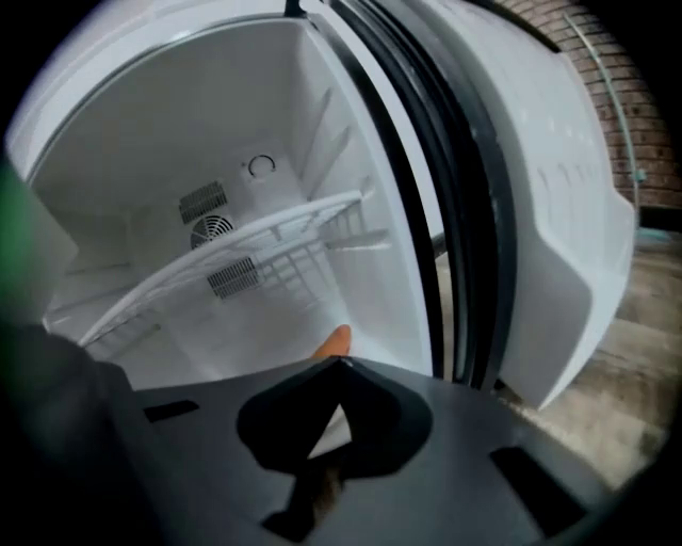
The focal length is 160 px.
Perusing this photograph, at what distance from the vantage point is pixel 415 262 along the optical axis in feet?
0.368

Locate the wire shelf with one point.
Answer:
(266, 240)

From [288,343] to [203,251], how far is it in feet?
0.816

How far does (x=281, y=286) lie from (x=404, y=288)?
0.688ft

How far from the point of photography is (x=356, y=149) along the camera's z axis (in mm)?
103

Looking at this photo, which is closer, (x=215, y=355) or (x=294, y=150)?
(x=294, y=150)

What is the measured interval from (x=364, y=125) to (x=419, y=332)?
16.8 centimetres

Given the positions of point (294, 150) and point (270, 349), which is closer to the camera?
point (294, 150)

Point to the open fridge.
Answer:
[160,160]

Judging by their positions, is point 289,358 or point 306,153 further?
point 289,358

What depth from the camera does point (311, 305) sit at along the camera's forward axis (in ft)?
0.934

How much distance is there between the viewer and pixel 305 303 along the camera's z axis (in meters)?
0.281

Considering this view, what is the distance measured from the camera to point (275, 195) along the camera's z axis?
0.241m

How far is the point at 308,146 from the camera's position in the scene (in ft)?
0.527

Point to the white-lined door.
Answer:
(553, 192)

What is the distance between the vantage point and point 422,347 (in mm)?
135

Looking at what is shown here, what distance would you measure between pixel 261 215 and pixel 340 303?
0.674 feet

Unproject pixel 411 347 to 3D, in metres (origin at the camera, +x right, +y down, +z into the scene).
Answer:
(0.071, 0.076, 0.148)

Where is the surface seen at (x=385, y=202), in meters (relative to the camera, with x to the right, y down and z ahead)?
(0.030, -0.049, 0.105)

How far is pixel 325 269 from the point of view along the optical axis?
28.3 centimetres
